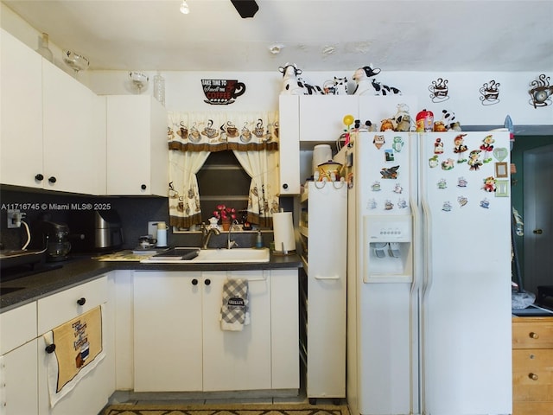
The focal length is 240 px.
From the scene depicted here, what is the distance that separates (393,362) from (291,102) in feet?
6.20

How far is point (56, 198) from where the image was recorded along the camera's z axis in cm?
185

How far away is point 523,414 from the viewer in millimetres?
1440

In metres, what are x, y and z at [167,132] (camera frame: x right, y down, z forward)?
(-0.98, -0.67, 2.13)

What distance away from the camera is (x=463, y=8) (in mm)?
1481

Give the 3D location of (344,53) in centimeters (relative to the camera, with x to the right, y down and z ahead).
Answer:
(55, -125, 192)

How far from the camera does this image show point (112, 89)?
217 cm

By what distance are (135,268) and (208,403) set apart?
3.37ft

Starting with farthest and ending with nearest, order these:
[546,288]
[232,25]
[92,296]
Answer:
[546,288], [232,25], [92,296]

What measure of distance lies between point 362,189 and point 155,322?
5.05 ft

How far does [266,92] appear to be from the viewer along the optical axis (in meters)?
2.20

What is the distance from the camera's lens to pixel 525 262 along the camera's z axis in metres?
2.88

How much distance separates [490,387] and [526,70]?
2.68 metres

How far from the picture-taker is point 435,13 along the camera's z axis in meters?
1.52

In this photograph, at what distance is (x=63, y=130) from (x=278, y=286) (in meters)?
1.71

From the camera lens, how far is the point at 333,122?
192 centimetres

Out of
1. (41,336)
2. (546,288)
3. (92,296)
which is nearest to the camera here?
(41,336)

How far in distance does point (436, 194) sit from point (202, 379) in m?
1.84

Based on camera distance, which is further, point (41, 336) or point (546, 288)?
point (546, 288)

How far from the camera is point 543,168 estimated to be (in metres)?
2.80

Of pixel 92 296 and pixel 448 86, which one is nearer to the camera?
pixel 92 296

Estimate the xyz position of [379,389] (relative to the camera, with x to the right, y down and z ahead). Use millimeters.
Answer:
(578, 1018, 1329)
